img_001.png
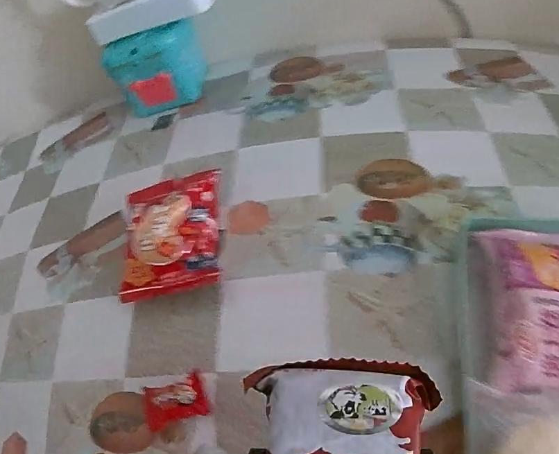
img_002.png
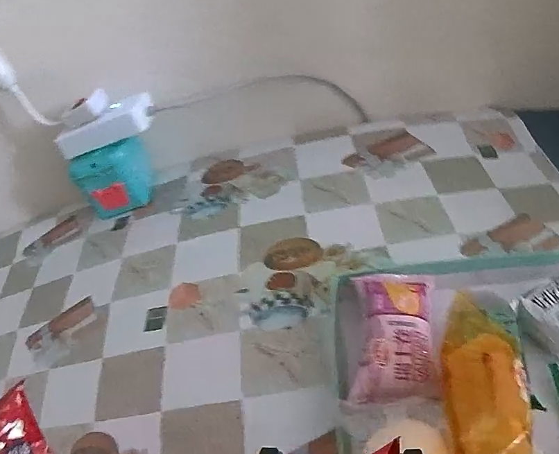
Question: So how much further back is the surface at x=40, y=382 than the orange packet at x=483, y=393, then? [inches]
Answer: ~6.4 inches

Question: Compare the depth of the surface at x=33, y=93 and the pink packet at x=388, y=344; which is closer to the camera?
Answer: the pink packet at x=388, y=344

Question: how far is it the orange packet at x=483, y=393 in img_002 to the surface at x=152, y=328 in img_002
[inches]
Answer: ~10.9 inches

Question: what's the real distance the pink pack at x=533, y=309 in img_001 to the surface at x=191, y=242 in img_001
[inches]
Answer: ~8.0 inches

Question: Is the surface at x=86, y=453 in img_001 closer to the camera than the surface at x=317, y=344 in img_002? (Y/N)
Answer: Y

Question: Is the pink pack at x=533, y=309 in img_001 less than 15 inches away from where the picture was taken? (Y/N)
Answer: Y

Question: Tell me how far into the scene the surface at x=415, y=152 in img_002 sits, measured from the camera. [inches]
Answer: ~18.3 inches

